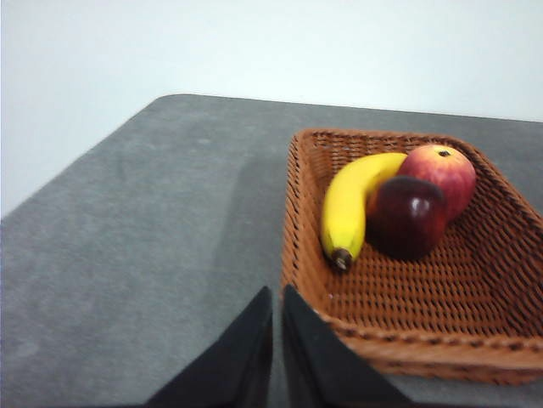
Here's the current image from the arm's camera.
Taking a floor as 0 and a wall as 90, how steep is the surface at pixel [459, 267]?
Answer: About 2 deg.
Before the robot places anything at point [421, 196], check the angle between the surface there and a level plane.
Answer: About 28 deg.
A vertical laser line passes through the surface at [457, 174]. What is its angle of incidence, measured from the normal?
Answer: About 39 deg.
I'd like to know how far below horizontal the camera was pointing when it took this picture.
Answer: About 32 deg.
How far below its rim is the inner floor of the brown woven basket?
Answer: About 5.3 cm.
